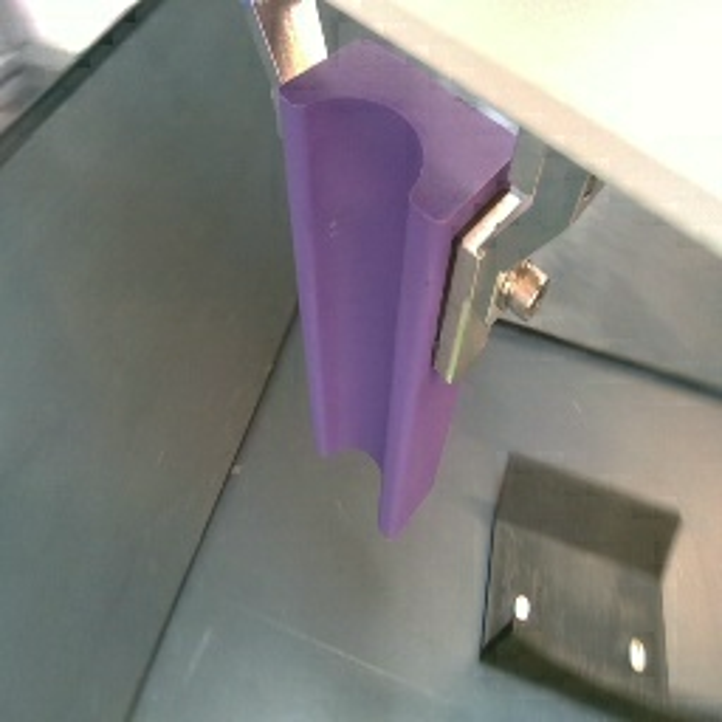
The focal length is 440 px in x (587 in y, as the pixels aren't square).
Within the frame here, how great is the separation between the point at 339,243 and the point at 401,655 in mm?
228

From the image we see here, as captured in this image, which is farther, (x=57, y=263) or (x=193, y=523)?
(x=193, y=523)

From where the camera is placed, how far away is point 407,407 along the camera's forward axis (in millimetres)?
164

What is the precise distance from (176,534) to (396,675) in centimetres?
16.8

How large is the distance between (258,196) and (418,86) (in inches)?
11.84

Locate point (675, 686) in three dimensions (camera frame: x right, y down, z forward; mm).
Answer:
(213, 160, 290)

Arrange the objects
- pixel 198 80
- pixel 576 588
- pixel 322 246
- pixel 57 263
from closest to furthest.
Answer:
pixel 322 246 < pixel 57 263 < pixel 576 588 < pixel 198 80

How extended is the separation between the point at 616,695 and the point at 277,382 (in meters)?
0.290

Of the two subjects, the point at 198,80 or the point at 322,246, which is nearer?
the point at 322,246

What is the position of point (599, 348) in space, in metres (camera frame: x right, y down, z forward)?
(0.224, -0.011, 0.399)

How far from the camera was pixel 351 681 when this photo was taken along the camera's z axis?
0.290 m

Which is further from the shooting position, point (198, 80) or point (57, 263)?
point (198, 80)

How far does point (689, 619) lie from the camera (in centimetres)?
30.8

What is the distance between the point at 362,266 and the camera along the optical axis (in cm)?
17.6

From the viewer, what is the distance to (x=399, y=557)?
32.7 centimetres

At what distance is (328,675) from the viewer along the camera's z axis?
0.292m

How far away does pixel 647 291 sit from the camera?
1.268ft

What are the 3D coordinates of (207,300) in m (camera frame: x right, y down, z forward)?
(-0.116, -0.038, 0.353)

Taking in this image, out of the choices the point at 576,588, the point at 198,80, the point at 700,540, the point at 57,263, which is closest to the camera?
the point at 57,263

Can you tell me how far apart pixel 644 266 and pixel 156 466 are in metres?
0.418

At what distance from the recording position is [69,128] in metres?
0.296

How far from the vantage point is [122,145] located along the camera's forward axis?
320 mm

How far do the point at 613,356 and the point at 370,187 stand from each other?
34.1 cm
